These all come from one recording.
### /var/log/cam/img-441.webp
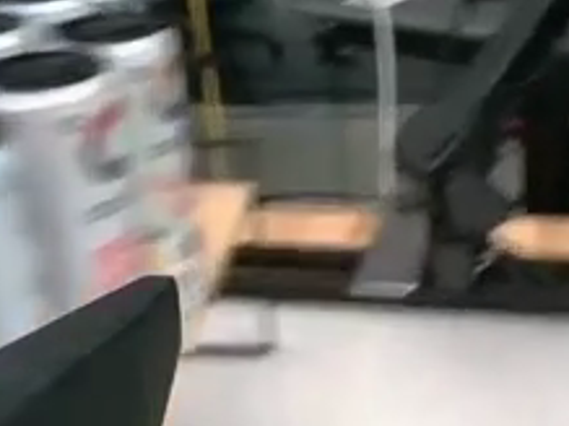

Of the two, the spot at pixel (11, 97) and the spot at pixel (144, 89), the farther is the spot at pixel (144, 89).
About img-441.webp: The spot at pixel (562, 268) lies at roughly 720 mm from the camera.
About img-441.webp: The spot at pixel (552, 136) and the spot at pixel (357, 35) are 335 mm apart.
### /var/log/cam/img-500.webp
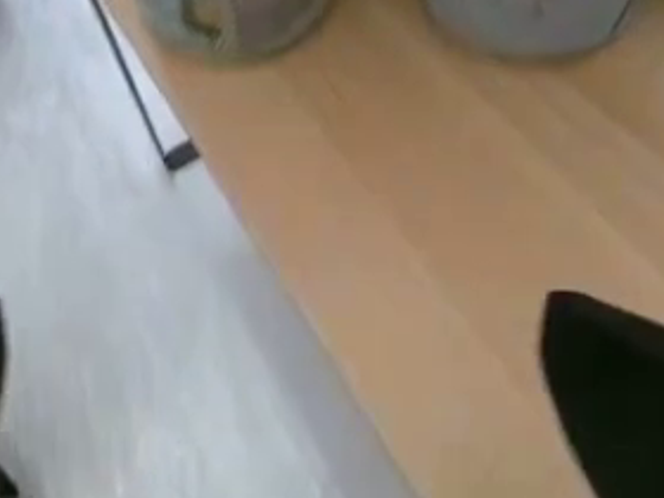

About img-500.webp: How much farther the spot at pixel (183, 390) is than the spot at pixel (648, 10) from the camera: 113 mm.
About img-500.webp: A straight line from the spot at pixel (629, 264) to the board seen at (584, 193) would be 19 mm long.
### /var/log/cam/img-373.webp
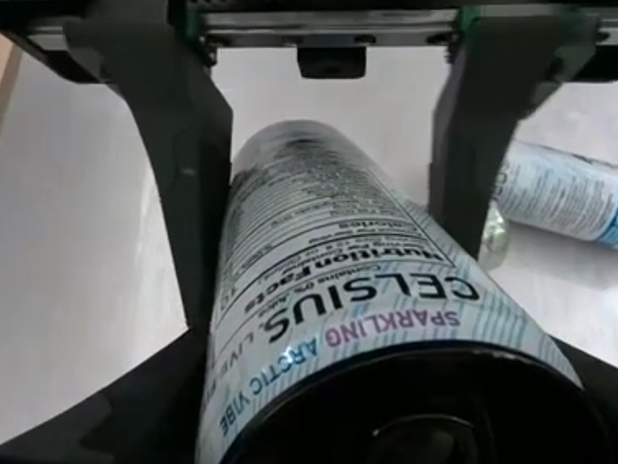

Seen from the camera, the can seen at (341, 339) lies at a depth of 65 mm.
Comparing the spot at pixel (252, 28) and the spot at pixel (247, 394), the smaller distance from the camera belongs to the spot at pixel (247, 394).
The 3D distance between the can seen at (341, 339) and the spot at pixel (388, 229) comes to 31 mm.
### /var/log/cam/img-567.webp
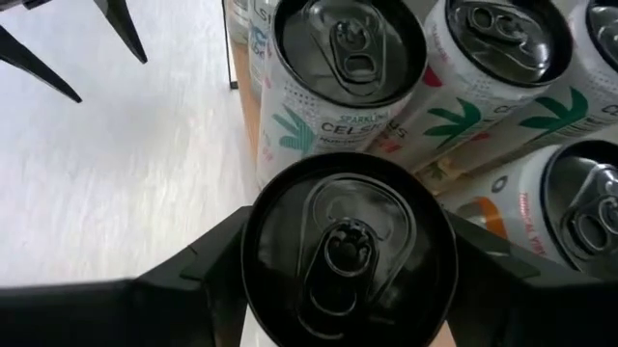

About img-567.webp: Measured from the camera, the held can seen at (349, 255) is 82 mm away.
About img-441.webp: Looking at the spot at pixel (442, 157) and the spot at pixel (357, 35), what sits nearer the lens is the spot at pixel (442, 157).
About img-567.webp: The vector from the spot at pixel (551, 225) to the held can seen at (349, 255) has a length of 67 mm.
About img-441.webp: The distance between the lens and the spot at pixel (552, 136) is 956 mm.
